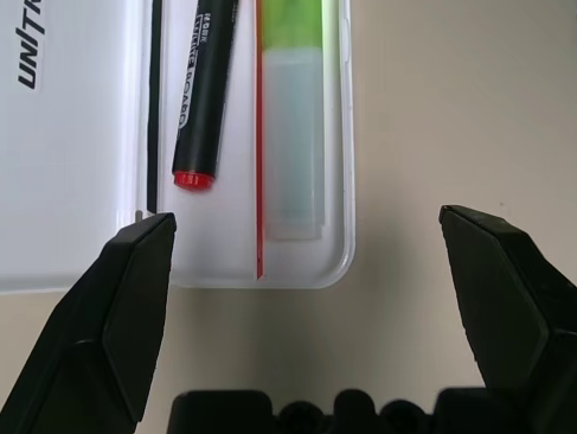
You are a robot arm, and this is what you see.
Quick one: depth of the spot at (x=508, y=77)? 0.189 meters.
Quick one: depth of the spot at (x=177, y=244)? 0.190 meters.
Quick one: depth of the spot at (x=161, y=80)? 0.200 meters.
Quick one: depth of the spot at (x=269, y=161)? 0.190 meters.
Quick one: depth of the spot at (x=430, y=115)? 0.191 meters.
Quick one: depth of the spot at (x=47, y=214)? 0.161 meters.
